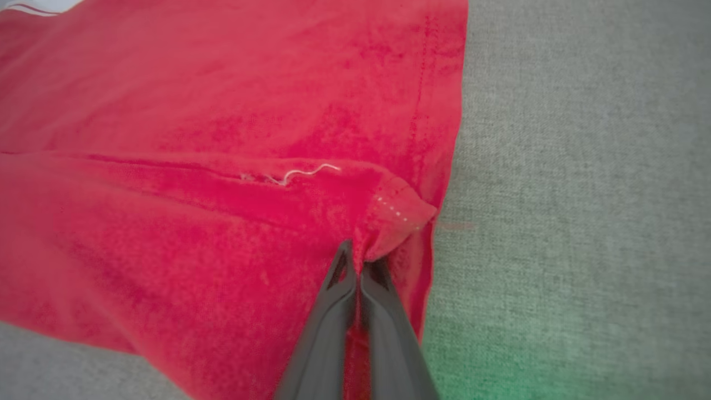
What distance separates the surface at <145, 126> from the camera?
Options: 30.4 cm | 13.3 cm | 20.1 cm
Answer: 13.3 cm
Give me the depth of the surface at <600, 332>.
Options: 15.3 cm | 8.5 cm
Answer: 8.5 cm
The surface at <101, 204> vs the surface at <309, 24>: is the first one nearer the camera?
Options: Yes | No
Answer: Yes
